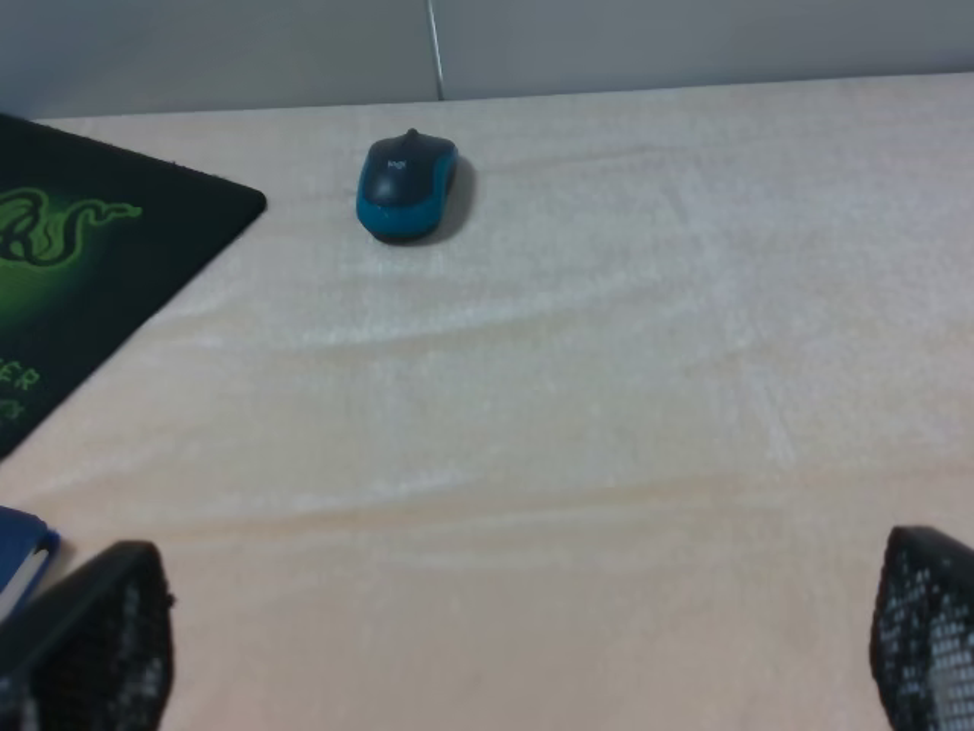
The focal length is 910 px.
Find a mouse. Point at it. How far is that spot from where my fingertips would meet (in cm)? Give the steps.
Where the fingertips would meet: at (519, 607), depth ≈ 12.0 cm
Mouse: at (411, 168), depth ≈ 55.2 cm
Ahead = object depth − fingertip depth = 55.2 − 12.0 = 43.2 cm
Right of the fingertips ≈ -4.8 cm
Down from the fingertips ≈ -15.3 cm
Distance = √(ahead² + right² + down²) = √(43.2² + (-4.8)² + (-15.3)²) = 46.1 cm
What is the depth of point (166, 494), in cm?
45.0
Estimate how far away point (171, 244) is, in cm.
57.8
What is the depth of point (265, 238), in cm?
58.0
